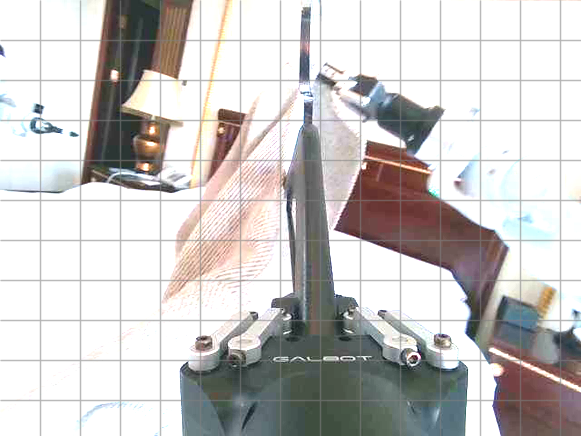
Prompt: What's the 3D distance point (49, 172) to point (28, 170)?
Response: 0.17 meters

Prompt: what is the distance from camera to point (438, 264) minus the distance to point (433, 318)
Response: 0.68 meters

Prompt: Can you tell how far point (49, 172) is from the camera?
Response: 3.31 meters

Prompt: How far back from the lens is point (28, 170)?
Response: 3.17 meters

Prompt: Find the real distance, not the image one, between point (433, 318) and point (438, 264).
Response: 0.75 meters

